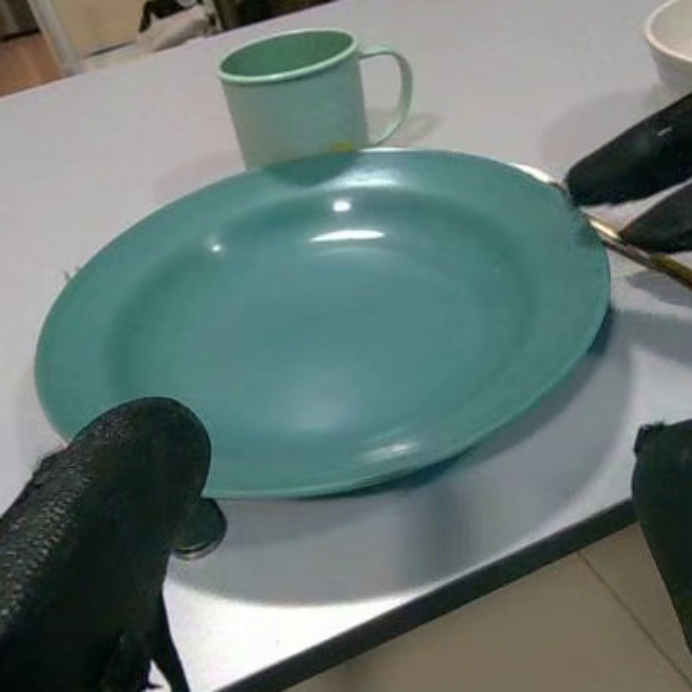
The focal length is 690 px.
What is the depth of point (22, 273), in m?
0.407
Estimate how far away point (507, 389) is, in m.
0.240
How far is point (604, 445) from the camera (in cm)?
23.9
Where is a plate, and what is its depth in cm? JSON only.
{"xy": [318, 312], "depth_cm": 31.9}
